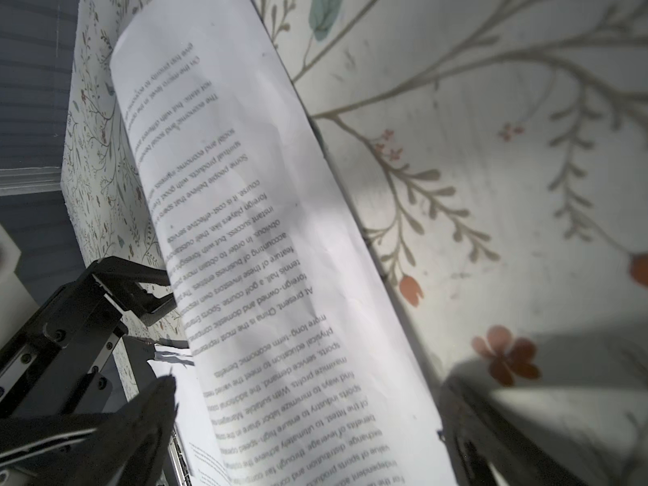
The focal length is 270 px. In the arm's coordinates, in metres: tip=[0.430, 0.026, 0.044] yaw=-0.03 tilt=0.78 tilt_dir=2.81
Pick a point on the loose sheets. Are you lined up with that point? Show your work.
Loose sheets: pixel (270, 252)
Spot straight below the gripper: (347, 356)
Offset right in the picture ≈ -0.036 m
Offset up in the picture ≈ 0.036 m
Picture right, in the arm's axes = (cos(yaw), sin(yaw)) = (cos(-0.03), sin(-0.03)) = (1.000, -0.030)
Picture up, in the arm's axes = (-sin(yaw), cos(yaw)) = (0.030, 1.000)
Move = offset right × picture right + offset up × picture up = -0.036 × (1.000, -0.030) + 0.036 × (0.030, 1.000) = (-0.035, 0.037) m
New position = tip + move = (0.430, 0.026) + (-0.035, 0.037) = (0.395, 0.063) m
Distance to move = √((-0.035)² + 0.037²) = 0.051 m
Lined up (within 0.02 m)? 0.051 ≥ 0.02, so no
